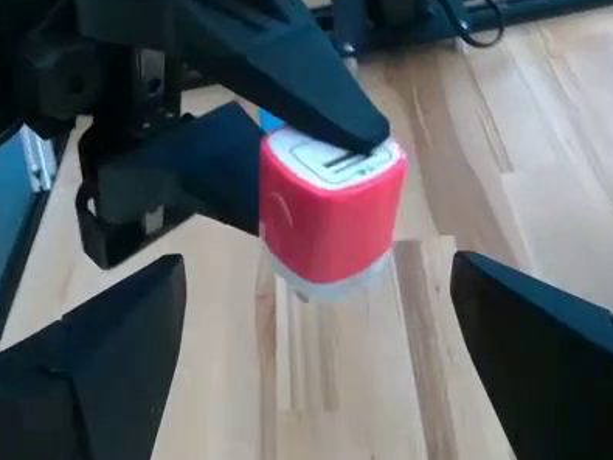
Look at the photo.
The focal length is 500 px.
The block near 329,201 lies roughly 16 mm from the fingertips.
